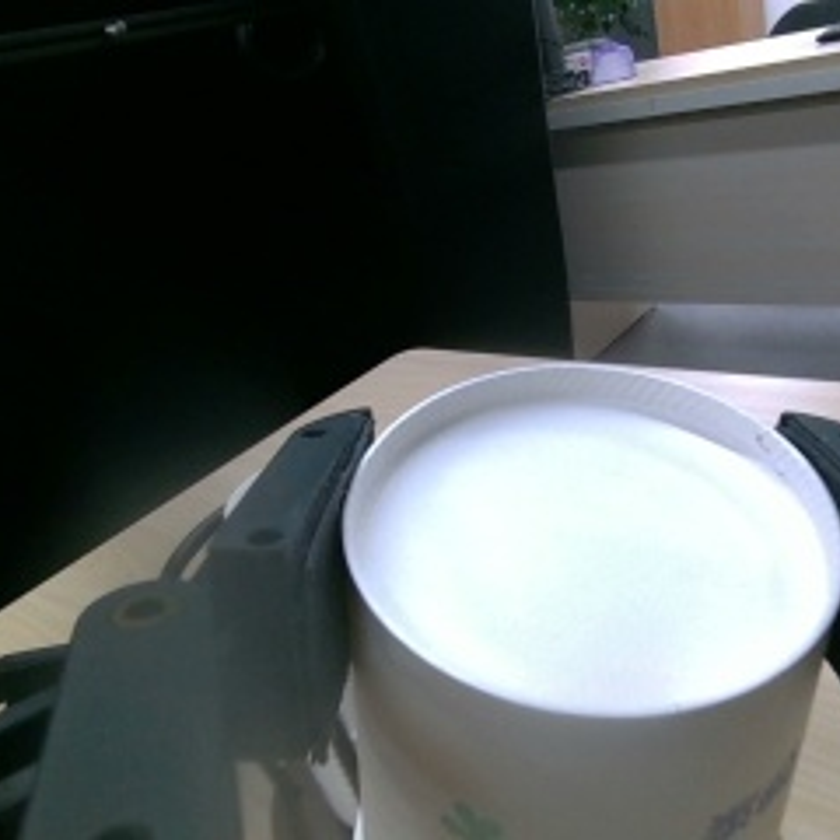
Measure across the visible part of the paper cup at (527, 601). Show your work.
Real span: about 4.6 cm
Opposite edges: (358, 601), (838, 601)
Apparent span = 838 - 358 = 480 px
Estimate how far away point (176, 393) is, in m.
1.13
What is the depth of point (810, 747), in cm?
28.2
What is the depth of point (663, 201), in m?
1.64
